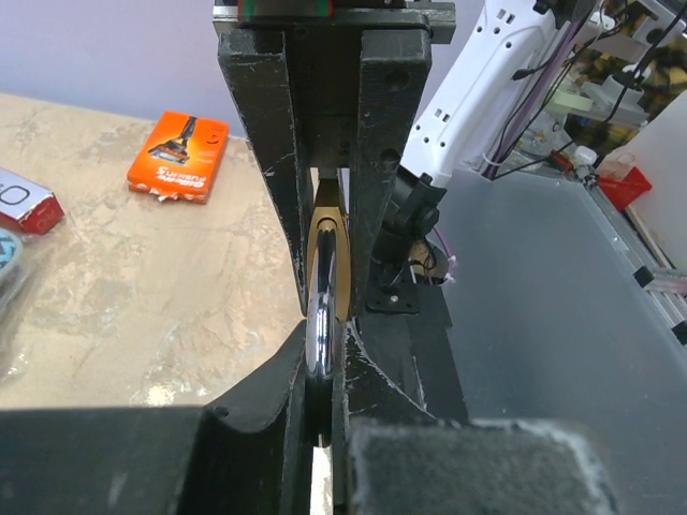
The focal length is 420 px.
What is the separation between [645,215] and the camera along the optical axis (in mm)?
2597

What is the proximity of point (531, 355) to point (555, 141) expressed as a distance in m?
0.517

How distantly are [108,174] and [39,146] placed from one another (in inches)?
4.02

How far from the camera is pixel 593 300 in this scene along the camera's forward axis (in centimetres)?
64.2

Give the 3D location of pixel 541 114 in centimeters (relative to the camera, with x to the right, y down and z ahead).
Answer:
(36.2, -27.8, 78.6)

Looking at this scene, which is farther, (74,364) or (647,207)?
(647,207)

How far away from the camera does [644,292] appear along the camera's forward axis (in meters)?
0.695

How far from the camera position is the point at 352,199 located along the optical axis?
173 millimetres

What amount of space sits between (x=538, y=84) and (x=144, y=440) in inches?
32.03

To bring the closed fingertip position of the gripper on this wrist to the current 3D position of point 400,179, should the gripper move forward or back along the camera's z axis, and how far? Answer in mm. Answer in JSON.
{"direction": "forward", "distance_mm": 323}

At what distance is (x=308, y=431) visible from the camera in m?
0.101

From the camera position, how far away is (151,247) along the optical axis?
1.618 ft

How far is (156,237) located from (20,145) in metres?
0.241

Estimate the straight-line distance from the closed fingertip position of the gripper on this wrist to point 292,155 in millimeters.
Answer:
66

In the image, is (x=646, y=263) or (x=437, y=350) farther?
(x=646, y=263)

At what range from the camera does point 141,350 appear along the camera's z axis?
0.406 metres

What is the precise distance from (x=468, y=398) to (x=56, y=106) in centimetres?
70.9

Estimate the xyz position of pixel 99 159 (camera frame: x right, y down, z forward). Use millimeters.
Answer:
(-346, -140, 571)

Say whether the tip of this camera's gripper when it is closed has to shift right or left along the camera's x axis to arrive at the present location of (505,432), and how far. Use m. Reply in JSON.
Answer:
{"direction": "right", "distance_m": 0.020}

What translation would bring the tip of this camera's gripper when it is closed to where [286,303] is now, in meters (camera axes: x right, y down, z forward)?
(-0.067, 0.025, 0.344)

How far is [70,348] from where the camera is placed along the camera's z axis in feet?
1.277

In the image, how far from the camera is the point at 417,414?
74 mm

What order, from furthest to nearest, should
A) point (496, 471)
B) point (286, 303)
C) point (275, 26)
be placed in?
point (286, 303) → point (275, 26) → point (496, 471)

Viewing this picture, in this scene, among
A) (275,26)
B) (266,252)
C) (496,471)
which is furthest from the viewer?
(266,252)

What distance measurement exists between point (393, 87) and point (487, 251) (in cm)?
55.5

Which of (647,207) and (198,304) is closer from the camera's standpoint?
(198,304)

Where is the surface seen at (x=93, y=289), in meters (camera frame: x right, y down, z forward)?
(-0.270, 0.030, 0.436)
